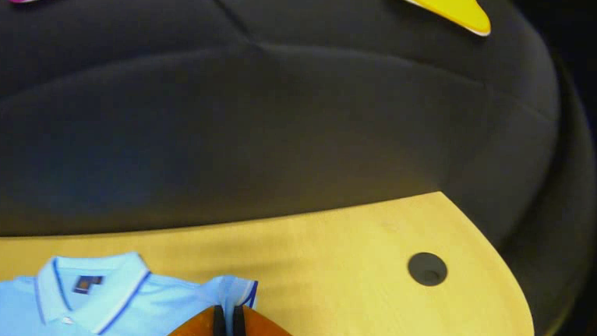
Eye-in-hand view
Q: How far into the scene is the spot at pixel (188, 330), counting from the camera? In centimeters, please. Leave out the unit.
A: 8.5
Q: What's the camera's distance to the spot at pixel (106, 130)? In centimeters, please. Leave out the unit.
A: 15.6
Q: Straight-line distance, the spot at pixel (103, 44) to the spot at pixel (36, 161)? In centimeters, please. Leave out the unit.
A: 15.0
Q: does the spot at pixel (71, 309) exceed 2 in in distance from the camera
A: Yep.
